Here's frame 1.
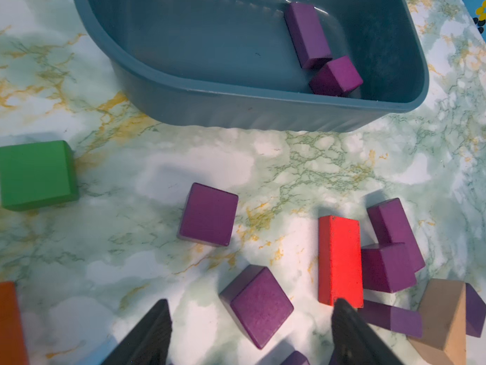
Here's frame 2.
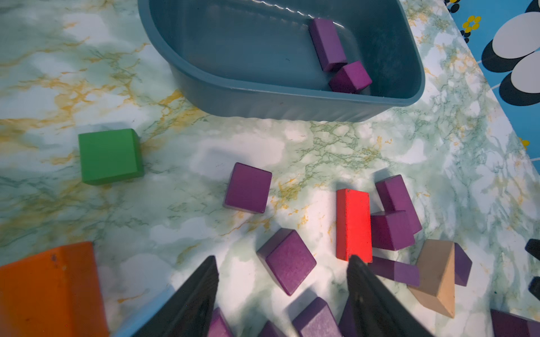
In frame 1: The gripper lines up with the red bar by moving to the right.
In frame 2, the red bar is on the right.
